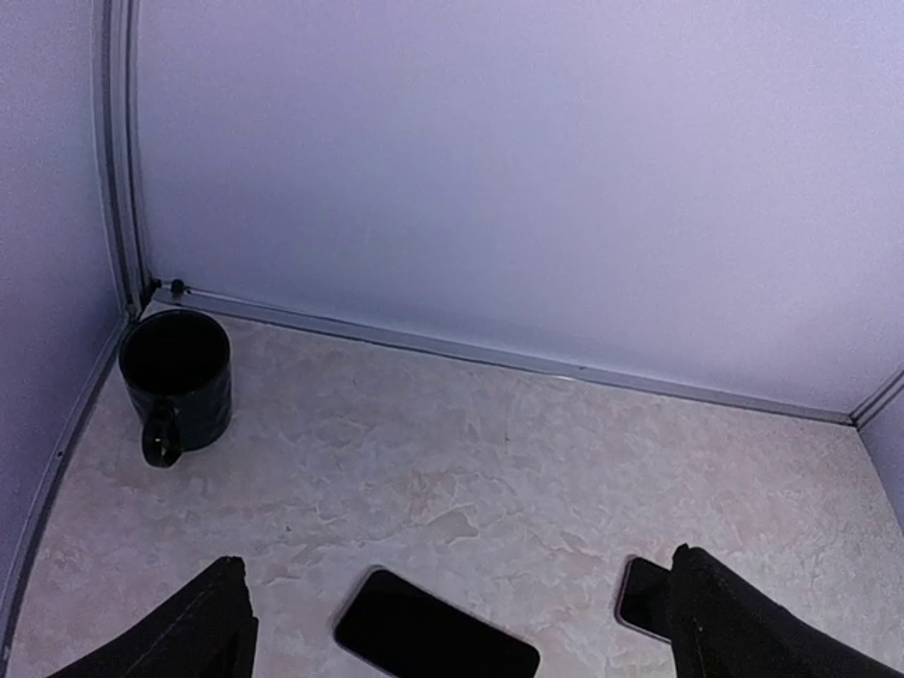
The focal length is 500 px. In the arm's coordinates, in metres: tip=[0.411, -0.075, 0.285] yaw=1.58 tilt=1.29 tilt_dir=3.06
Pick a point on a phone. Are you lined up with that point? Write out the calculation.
Phone: pixel (641, 608)
Spot straight below the gripper: below the image
Gap right in the image ≈ 0.253 m
Gap up in the image ≈ 0.076 m
Image right, in the arm's axes = (cos(yaw), sin(yaw)) = (cos(1.58), sin(1.58)) = (-0.009, 1.000)
Image up, in the arm's axes = (-sin(yaw), cos(yaw)) = (-1.000, -0.009)
Move = gap right · image right + gap up · image up = 0.253 · (-0.009, 1.000) + 0.076 · (-1.000, -0.009) = (-0.078, 0.252) m
Goal = tip + move = (0.411, -0.075) + (-0.078, 0.252) = (0.333, 0.177) m
Length of the move = √((-0.078)² + 0.252²) = 0.264 m
Lined up (within 0.02 m)? 0.264 ≥ 0.02, so no
